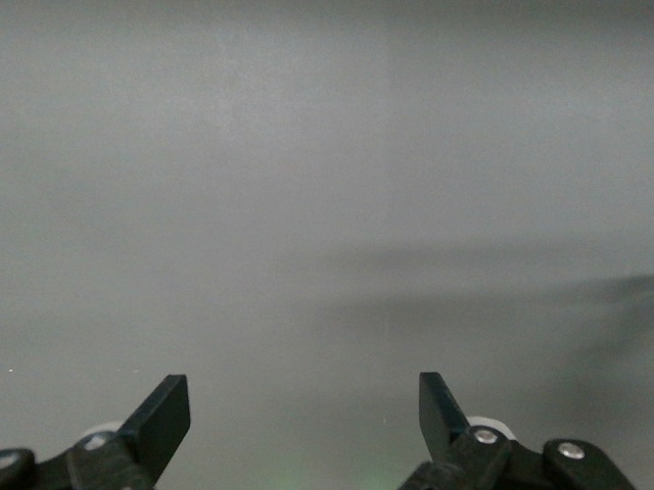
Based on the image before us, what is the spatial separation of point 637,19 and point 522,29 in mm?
141

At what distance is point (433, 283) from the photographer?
0.566 metres

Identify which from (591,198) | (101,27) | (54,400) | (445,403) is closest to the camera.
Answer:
(445,403)

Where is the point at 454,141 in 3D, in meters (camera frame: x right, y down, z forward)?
(0.164, -0.143, 0.523)

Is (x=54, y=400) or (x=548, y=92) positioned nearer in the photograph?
(x=548, y=92)

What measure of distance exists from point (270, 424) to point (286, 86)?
1.620 ft

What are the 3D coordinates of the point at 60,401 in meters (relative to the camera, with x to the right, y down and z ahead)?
(-0.410, 0.232, 0.597)

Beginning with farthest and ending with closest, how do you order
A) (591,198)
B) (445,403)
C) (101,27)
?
(591,198), (101,27), (445,403)

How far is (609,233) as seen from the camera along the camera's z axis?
21.82 inches

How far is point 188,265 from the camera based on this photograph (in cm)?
55.4

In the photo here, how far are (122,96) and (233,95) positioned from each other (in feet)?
0.467

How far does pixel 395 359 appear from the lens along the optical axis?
0.592 metres

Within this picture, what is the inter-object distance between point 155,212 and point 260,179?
5.92 inches

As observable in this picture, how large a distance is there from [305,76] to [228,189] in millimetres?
177

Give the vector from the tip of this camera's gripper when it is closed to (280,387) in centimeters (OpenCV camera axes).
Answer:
(-6.5, 14.7, 43.4)

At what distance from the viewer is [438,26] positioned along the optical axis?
0.491m

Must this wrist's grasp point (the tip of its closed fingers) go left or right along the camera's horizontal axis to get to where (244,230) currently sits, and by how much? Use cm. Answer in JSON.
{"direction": "left", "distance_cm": 10.7}

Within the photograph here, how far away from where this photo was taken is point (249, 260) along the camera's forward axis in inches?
21.82

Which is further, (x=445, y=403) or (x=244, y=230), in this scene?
(x=244, y=230)

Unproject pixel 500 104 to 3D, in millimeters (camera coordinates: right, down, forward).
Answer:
(222, -189, 513)

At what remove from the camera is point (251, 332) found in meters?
0.578

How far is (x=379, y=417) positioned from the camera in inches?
24.13

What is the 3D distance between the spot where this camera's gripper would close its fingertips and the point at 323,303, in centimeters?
40.6

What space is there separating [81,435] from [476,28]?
2.668ft

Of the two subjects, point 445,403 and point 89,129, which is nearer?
point 445,403

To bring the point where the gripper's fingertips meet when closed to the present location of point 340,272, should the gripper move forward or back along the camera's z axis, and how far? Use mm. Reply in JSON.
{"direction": "forward", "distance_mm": 396}

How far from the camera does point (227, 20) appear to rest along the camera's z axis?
0.485 metres
